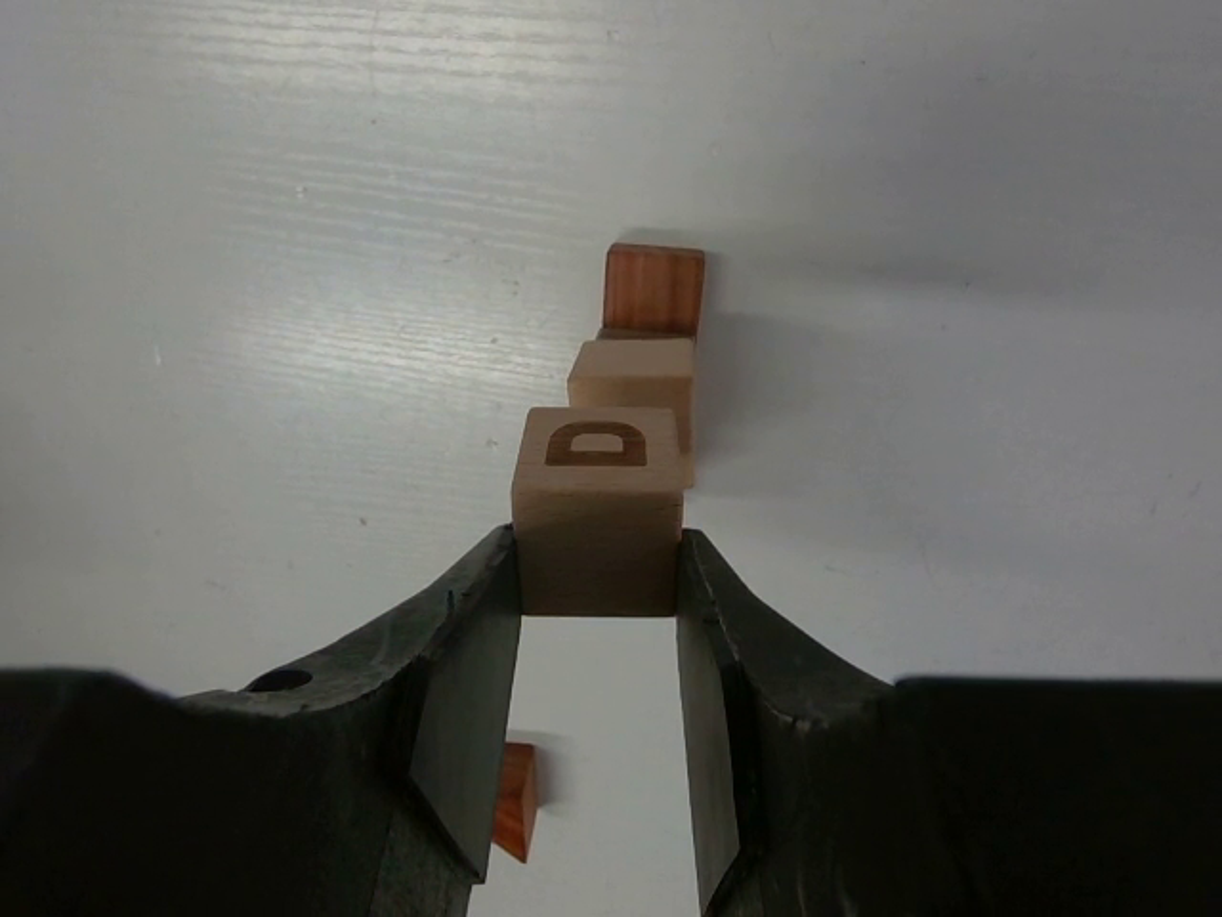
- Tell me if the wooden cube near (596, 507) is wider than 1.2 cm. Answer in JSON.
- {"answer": true}
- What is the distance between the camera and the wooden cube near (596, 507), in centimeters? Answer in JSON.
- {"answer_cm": 13.2}
